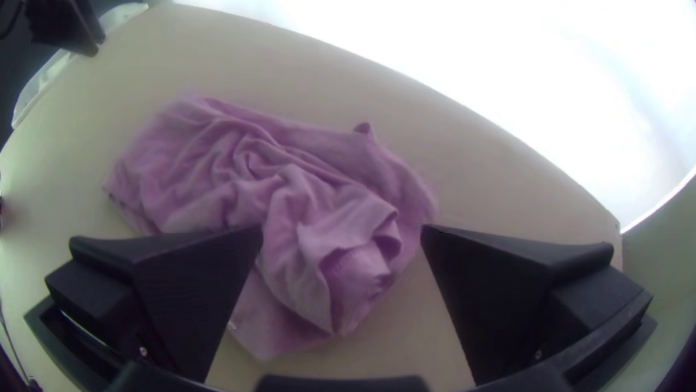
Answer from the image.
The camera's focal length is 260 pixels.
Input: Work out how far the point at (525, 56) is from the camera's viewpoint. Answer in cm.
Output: 35.8 cm
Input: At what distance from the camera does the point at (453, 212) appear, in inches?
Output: 9.2 in
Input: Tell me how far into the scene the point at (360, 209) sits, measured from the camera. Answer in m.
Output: 0.148 m
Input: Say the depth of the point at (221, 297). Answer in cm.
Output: 7.2 cm
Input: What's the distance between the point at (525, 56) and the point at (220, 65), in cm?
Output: 54.3 cm
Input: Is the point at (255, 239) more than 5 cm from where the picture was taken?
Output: yep
